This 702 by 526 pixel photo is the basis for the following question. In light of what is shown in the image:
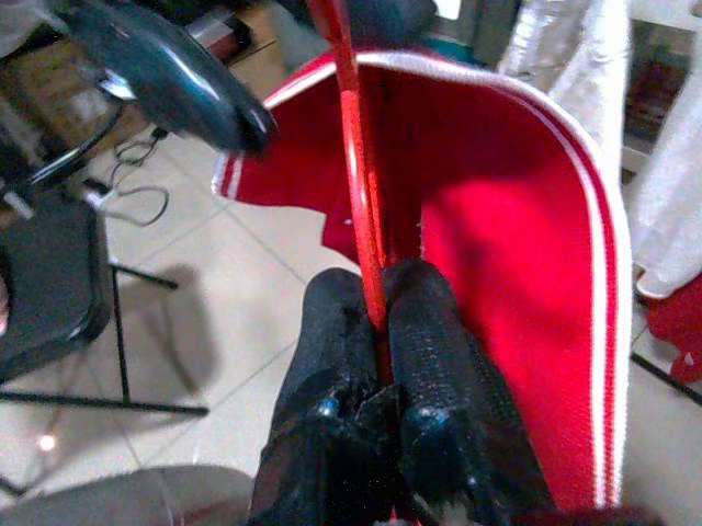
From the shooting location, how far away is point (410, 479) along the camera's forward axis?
57 mm

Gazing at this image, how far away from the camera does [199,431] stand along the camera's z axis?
95.2 centimetres

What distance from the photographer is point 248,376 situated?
100.9 cm

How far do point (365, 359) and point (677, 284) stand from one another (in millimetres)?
861

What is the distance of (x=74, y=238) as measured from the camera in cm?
87.1

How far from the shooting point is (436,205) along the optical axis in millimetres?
160

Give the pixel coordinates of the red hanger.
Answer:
[357,164]

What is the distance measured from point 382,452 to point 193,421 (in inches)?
40.46

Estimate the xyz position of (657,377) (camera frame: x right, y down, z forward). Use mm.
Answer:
(661, 261, 952)

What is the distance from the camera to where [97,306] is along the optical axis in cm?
77.7

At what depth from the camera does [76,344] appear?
2.473ft

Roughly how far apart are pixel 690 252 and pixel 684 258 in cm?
1.2

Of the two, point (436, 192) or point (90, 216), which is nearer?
point (436, 192)

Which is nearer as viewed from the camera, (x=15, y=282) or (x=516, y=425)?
(x=516, y=425)

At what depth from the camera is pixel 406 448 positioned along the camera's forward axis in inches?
2.28

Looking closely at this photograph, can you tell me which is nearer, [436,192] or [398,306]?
[398,306]

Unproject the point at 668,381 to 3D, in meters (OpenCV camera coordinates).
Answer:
(0.674, 0.266, 0.938)
